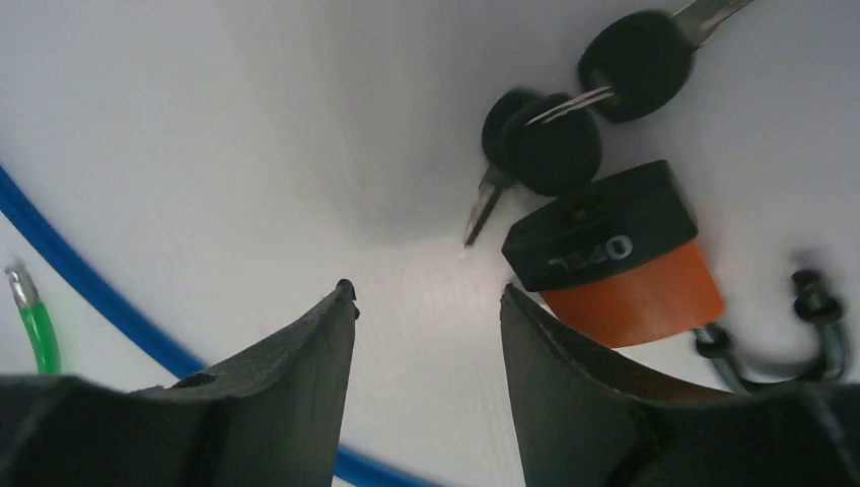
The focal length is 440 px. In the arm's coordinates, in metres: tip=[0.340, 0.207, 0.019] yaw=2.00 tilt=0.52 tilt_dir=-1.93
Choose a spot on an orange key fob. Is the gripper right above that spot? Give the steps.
Orange key fob: at (601, 251)
Spot straight below the gripper: (440, 275)
Error right in the picture ≈ 0.050 m
Error up in the picture ≈ 0.034 m
Picture right, in the arm's axes = (cos(yaw), sin(yaw)) = (cos(2.00), sin(2.00)) = (-0.416, 0.909)
Picture up, in the arm's axes = (-sin(yaw), cos(yaw)) = (-0.909, -0.416)
Move = error right × picture right + error up × picture up = 0.050 × (-0.416, 0.909) + 0.034 × (-0.909, -0.416) = (-0.052, 0.031) m
New position = tip + move = (0.340, 0.207) + (-0.052, 0.031) = (0.288, 0.238) m
Length of the move = √((-0.052)² + 0.031²) = 0.061 m
Lined up (within 0.02 m)? 0.061 ≥ 0.02, so no
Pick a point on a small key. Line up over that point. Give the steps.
Small key: at (539, 136)
Spot straight below the gripper: (440, 275)
Error right in the picture ≈ 0.030 m
Error up in the picture ≈ 0.058 m
Picture right, in the arm's axes = (cos(yaw), sin(yaw)) = (cos(2.00), sin(2.00)) = (-0.416, 0.909)
Picture up, in the arm's axes = (-sin(yaw), cos(yaw)) = (-0.909, -0.416)
Move = error right × picture right + error up × picture up = 0.030 × (-0.416, 0.909) + 0.058 × (-0.909, -0.416) = (-0.065, 0.003) m
New position = tip + move = (0.340, 0.207) + (-0.065, 0.003) = (0.275, 0.210) m
Length of the move = √((-0.065)² + 0.003²) = 0.065 m
Lined up before moving (within 0.02 m)? 0.065 ≥ 0.02, so no
